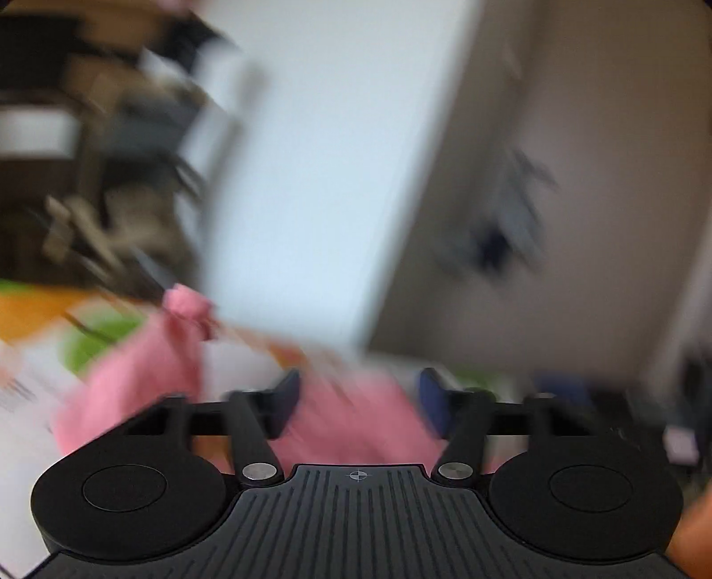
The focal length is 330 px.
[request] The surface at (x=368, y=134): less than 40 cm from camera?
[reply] no
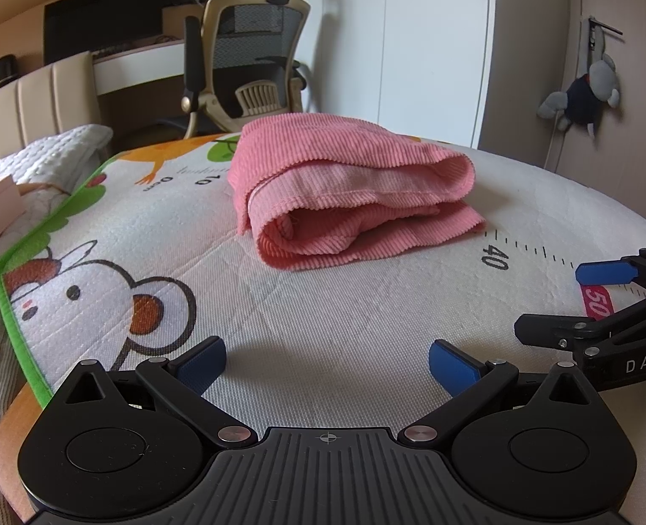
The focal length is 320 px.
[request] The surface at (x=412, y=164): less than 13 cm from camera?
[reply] no
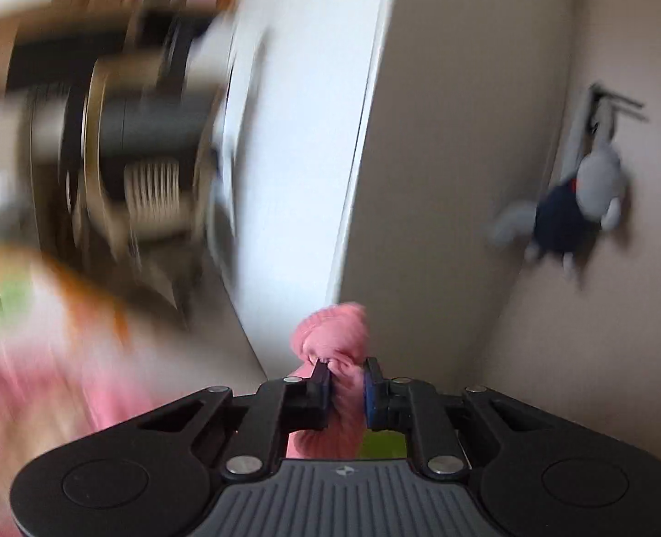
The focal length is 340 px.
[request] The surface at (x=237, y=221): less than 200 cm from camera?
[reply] yes
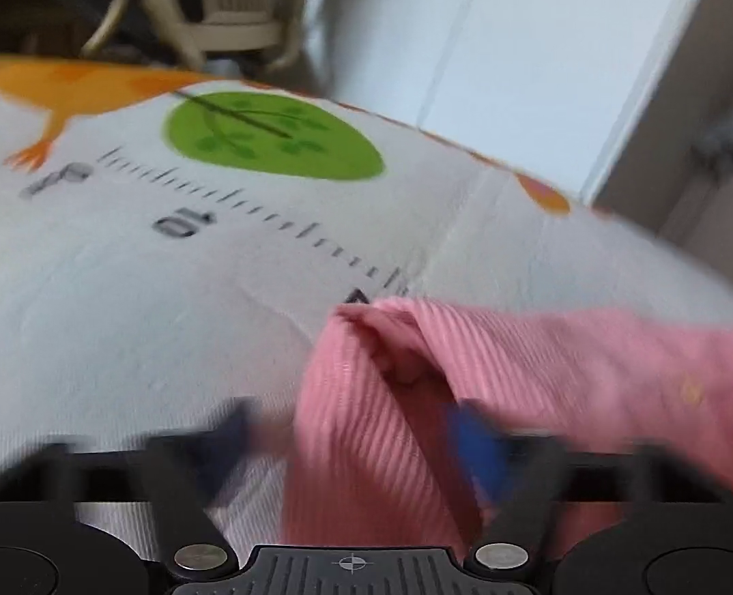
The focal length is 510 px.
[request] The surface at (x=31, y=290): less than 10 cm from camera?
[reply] no
